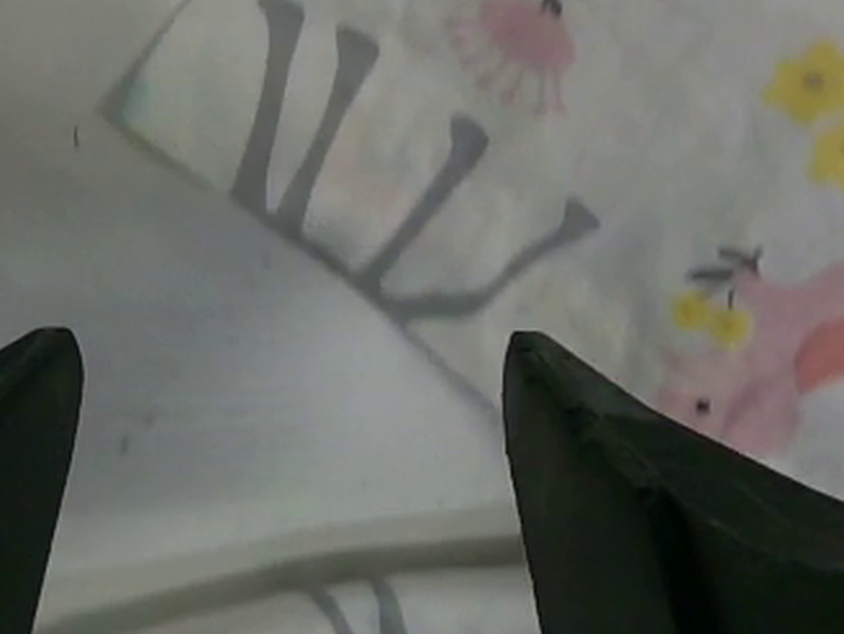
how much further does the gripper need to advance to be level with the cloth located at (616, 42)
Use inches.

The cloth located at (616, 42): 2.2 in.

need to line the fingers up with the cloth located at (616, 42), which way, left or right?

Easy: right.

